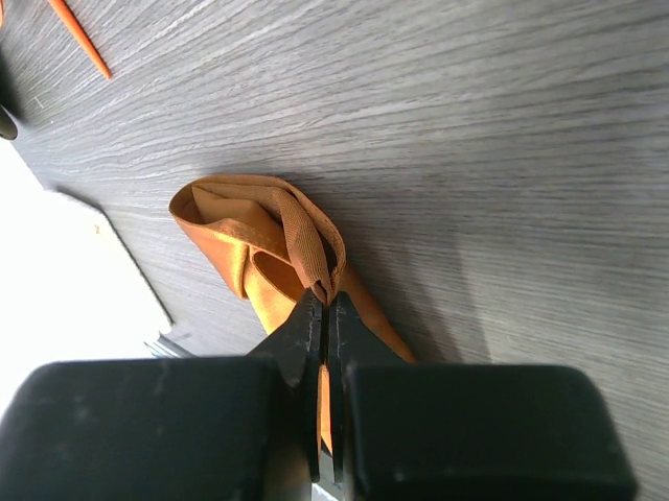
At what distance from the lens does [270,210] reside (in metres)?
0.182

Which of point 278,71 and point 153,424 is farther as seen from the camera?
point 278,71

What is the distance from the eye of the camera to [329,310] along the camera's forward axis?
12.2cm

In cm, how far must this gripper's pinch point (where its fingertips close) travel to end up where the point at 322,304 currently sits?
2.4

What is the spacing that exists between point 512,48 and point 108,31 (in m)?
0.210

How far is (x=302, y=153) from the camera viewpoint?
169 millimetres

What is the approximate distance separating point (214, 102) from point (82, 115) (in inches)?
7.24

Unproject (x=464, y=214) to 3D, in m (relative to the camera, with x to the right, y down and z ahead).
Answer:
(0.042, -0.012, 0.134)

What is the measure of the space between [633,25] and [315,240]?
0.364ft

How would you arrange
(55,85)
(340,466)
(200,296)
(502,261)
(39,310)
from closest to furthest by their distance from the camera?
(340,466) → (502,261) → (55,85) → (200,296) → (39,310)

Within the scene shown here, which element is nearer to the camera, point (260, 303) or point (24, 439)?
point (24, 439)

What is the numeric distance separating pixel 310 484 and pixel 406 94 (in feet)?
0.349

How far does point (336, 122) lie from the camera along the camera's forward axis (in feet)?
0.483

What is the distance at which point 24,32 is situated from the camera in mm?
288

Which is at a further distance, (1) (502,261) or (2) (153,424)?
(1) (502,261)

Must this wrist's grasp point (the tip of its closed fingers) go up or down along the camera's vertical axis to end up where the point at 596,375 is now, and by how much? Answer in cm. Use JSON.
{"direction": "down", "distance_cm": 2.4}

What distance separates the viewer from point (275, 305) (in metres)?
0.185

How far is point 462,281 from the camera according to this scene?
151mm

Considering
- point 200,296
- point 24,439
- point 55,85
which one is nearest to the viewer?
point 24,439

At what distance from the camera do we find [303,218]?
16.5cm

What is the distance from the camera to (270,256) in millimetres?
181

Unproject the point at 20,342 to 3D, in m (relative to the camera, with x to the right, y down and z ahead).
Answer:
(-0.491, 0.145, 0.630)

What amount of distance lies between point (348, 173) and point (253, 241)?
0.048 m

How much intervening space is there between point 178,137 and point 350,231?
0.122 meters

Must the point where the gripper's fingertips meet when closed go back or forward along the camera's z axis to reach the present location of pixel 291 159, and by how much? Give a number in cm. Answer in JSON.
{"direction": "forward", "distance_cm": 2.7}

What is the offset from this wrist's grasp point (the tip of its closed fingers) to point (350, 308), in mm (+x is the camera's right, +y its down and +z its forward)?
(7, -1, -29)

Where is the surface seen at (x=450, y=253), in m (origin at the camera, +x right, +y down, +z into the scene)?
(0.041, 0.001, 0.147)
